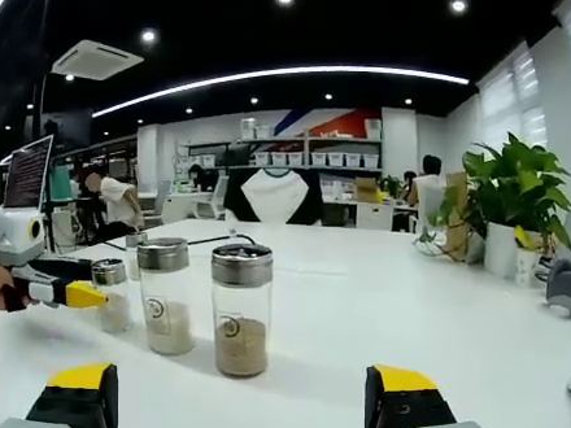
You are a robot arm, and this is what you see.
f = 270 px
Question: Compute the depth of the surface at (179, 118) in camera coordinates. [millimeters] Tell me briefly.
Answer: The surface at (179, 118) appears at a camera distance of 5466 millimeters.

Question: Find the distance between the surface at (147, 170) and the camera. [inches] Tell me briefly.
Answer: The surface at (147, 170) sits 208.9 inches from the camera.

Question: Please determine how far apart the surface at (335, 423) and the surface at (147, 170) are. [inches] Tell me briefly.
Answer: As the crow flies, the surface at (335, 423) to the surface at (147, 170) is 237.8 inches.

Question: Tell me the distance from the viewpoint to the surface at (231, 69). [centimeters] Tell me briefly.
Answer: From where the picture was taken, the surface at (231, 69) is about 386.1 centimeters away.

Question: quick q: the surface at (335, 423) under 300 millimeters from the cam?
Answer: Yes

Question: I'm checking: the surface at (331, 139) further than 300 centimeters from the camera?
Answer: Yes

